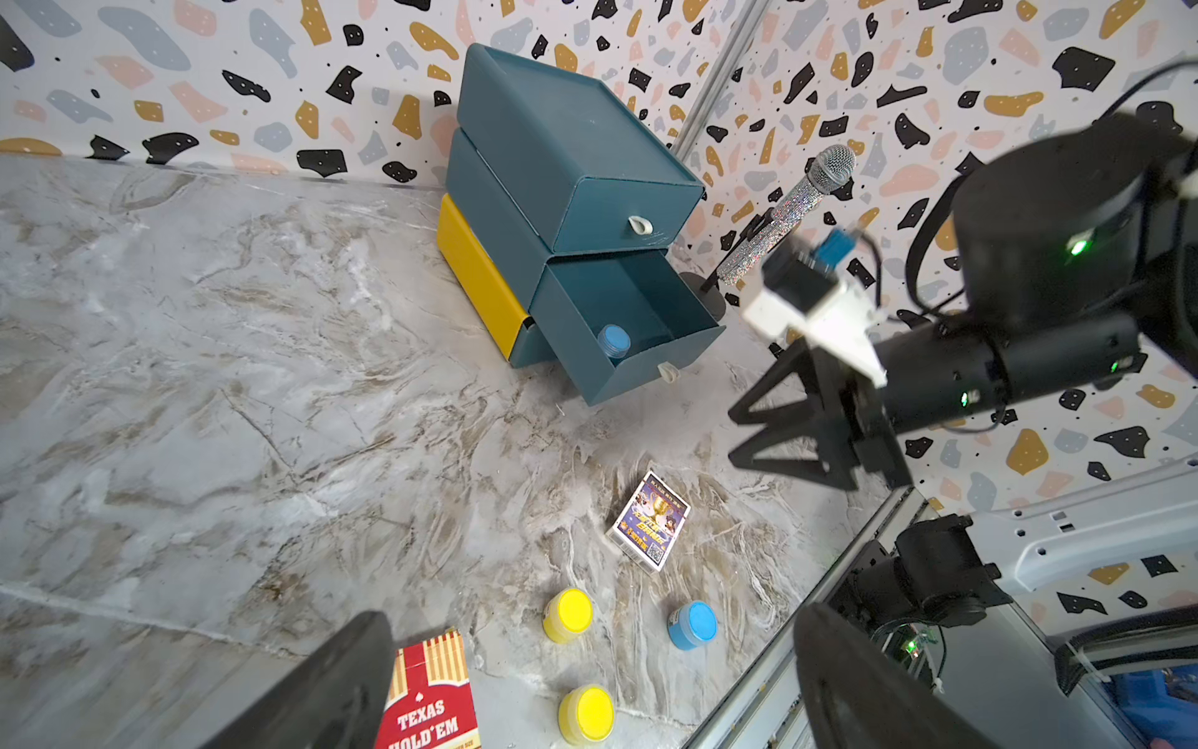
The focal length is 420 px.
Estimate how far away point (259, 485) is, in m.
0.32
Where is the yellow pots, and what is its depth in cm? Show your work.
Pixel: (568, 615)
Edge pixels: (545, 633), (589, 598)
Span in the image = sqrt((589 - 545)^2 + (633 - 598)^2) = 56 px
Actual span ≈ 4.4 cm
Depth = focal length * actual span / span in the image = 420 * 4.4 / 56 = 33.0 cm
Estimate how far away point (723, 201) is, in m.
0.85
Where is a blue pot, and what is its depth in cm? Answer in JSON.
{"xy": [692, 623], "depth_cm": 37.1}
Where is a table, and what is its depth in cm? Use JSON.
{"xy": [260, 389], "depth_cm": 35.5}
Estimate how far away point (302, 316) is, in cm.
41.1
